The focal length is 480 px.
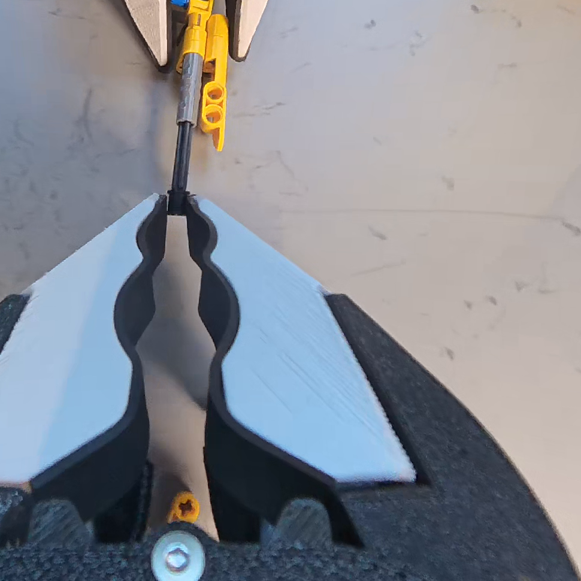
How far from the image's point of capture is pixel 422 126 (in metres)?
0.197

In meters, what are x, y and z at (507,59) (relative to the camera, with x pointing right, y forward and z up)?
(0.086, 0.217, 0.097)

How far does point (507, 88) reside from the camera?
0.215m

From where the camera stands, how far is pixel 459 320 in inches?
7.50

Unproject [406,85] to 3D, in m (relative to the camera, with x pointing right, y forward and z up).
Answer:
(0.043, 0.197, 0.082)

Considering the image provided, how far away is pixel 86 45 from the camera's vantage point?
14.9cm

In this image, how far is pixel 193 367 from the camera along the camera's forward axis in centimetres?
15.1

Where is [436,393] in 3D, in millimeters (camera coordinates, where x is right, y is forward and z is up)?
(21, 84, -15)

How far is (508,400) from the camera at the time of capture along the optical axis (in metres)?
0.193

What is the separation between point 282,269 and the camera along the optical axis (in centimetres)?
10.5

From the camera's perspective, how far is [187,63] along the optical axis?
14.7 cm

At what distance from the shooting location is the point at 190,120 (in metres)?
0.145
